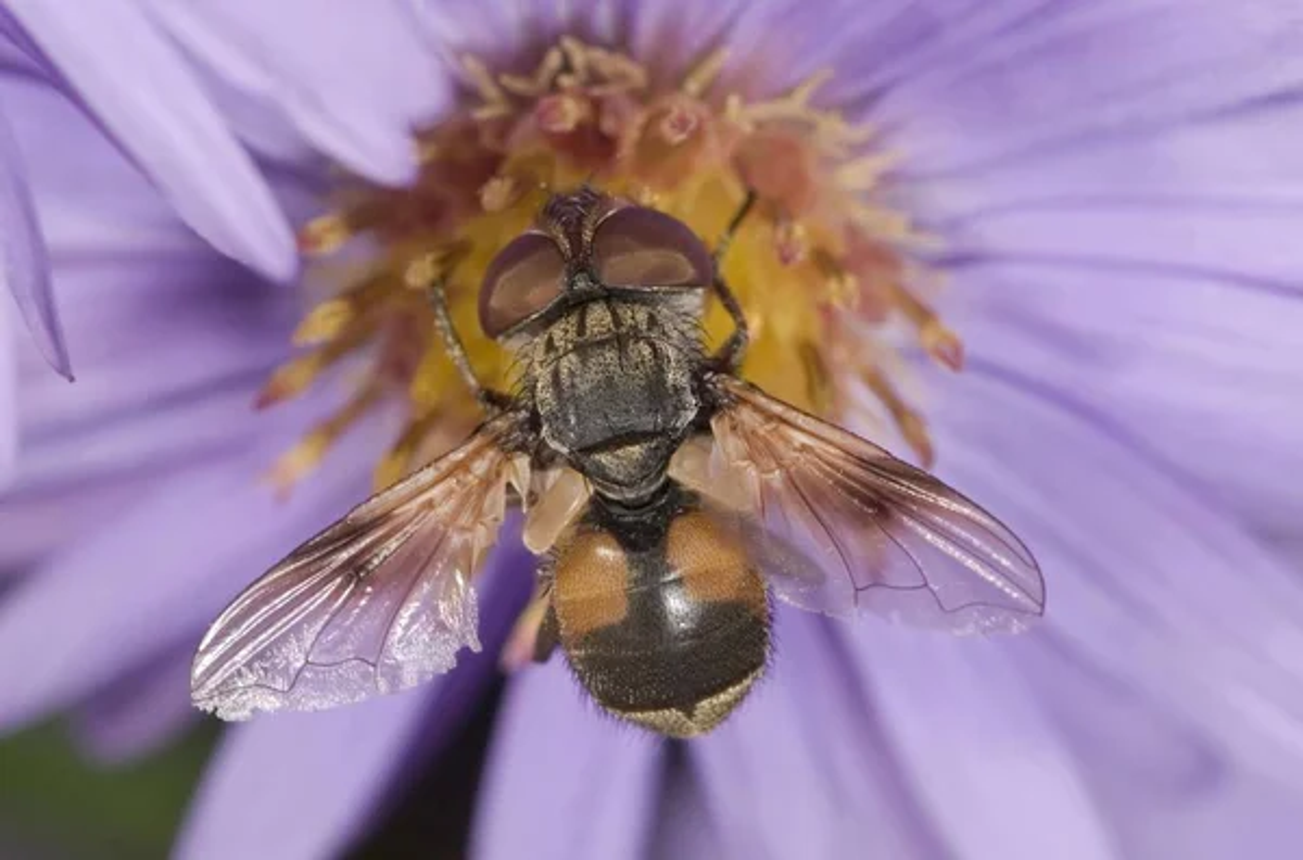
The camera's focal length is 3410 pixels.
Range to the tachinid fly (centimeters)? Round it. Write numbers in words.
Six centimetres.
